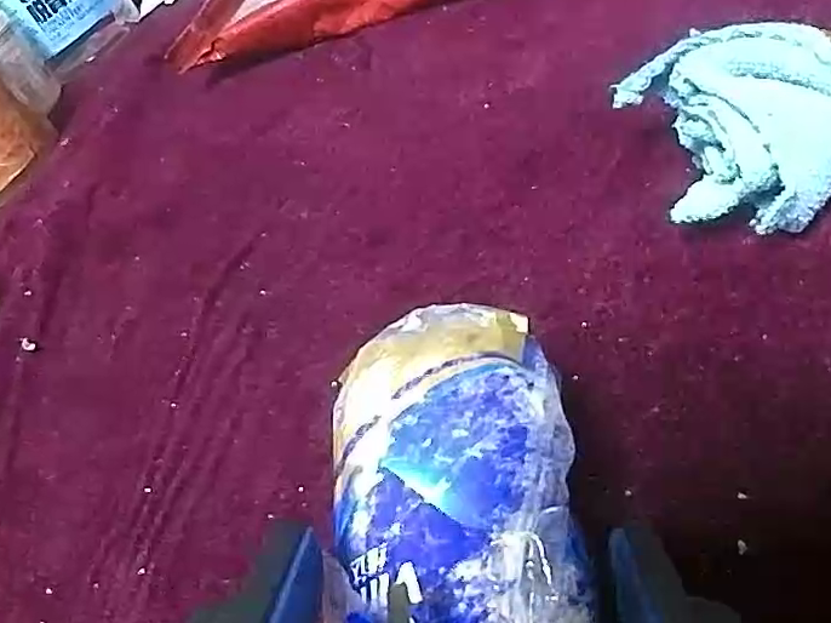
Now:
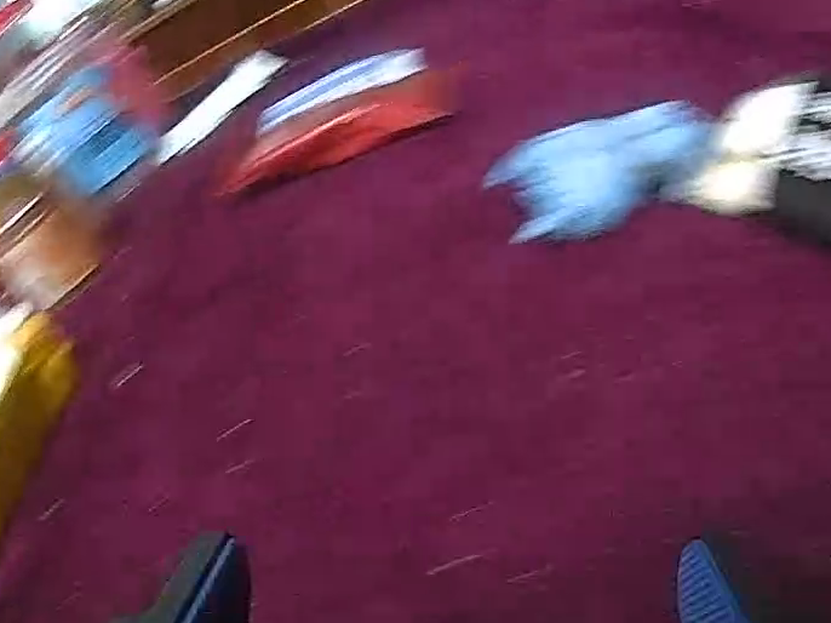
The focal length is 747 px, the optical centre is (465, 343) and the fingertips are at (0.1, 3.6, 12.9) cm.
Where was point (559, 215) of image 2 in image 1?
[747, 186]
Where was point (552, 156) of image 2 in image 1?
[722, 82]
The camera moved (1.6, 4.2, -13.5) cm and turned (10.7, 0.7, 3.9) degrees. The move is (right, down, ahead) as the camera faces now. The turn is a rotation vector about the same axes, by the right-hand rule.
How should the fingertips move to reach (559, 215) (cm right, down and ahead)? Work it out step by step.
Match in image 1: (747, 186)
Lens distortion: noticeable, but triangulation still works here
With the camera's turn undone = (747, 186) rotated by (-10.7, -0.7, -3.9) degrees = (724, 310)
Parallax in x = 724 - 559 = 165 px
Pixels from centre = 724 - 465 = 259 px
Depth = (focal length × move right - pixels from centre × move ahead) / parallax = (747 × 1.6 - 259 × (-13.5)) / 165 = (1195.2 - (-3496.5)) / 165 = 4691.7 / 165 = 28.4 cm
Right of the camera = (x - centre x) × depth / focal length = (559 - 465) × 28.4 / 747 = 3.6 cm
Down from the camera = (y - centre y) × depth / focal length = (215 - 343) × 28.4 / 747 = -4.9 cm
Offset = (right, down, depth) - fingertips = (3.6, -4.9, 28.4) - (0.1, 3.6, 12.9) = (3.5, -8.5, 15.5) cm
Between the fingers? no
